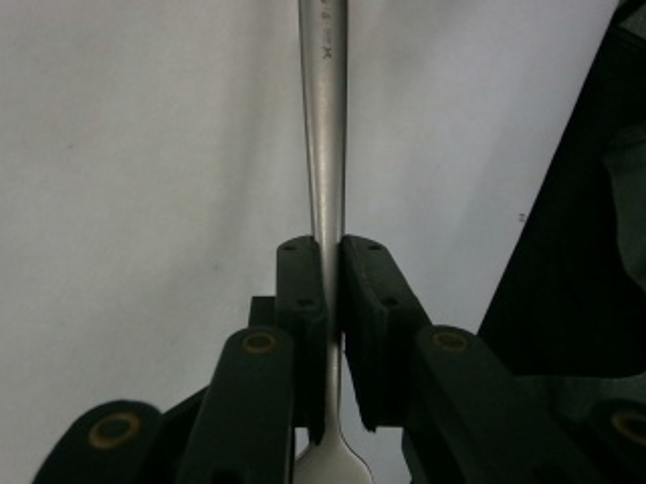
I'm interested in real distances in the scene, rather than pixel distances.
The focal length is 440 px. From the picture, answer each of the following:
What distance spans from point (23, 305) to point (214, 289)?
0.179 ft

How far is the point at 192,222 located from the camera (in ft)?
0.43

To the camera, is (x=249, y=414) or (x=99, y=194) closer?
(x=249, y=414)

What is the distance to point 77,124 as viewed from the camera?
125 millimetres

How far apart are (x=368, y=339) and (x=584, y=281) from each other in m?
0.20

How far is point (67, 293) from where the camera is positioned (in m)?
0.12

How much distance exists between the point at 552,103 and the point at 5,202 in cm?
18.4

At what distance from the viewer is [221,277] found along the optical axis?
133 millimetres

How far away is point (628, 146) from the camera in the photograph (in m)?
0.24

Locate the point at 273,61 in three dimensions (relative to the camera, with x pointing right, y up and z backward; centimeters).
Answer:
(-1.6, 5.8, -14.0)

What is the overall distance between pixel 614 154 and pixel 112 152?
0.24 m

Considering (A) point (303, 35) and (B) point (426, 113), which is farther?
(B) point (426, 113)

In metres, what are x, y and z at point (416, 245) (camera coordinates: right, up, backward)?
(0.031, -0.001, -0.149)

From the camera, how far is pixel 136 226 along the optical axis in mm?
128

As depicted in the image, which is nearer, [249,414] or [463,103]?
[249,414]

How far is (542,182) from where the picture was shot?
0.531 ft

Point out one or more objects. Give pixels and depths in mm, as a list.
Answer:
- fork handle (324, 152): 92 mm

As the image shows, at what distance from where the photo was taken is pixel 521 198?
15.9 cm
